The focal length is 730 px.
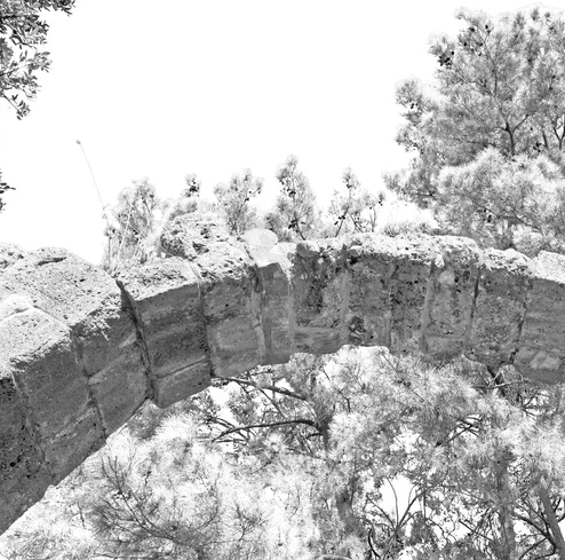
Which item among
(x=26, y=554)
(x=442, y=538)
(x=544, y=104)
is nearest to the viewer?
(x=26, y=554)

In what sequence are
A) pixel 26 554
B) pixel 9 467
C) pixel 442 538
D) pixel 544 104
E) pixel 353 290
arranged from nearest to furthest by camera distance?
pixel 9 467
pixel 353 290
pixel 26 554
pixel 442 538
pixel 544 104

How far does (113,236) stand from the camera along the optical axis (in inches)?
174

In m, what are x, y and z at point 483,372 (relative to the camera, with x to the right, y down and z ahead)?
(1.84, 0.85, 6.76)

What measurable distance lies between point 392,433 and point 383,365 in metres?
0.56

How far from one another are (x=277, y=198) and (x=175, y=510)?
4.66 m

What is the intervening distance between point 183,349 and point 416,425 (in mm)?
2714

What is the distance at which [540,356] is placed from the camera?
4010mm

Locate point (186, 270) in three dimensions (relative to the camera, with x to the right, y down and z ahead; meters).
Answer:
(-0.46, -0.04, 3.47)

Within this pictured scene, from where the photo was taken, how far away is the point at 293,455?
671cm

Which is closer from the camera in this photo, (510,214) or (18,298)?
(18,298)

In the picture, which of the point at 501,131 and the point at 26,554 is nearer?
the point at 26,554

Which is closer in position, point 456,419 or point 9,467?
point 9,467

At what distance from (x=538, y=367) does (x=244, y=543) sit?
205 cm

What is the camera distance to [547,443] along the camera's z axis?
4.99 m

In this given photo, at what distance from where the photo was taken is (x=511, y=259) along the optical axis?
12.7ft

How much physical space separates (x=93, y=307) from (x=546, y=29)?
23.8 feet

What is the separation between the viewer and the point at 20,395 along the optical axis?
2.98 metres

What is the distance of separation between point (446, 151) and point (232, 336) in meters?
6.22

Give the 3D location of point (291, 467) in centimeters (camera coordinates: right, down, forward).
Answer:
(7, 161, 625)

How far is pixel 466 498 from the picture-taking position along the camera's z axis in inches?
242

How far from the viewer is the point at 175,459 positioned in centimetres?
480

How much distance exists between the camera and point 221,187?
340 inches
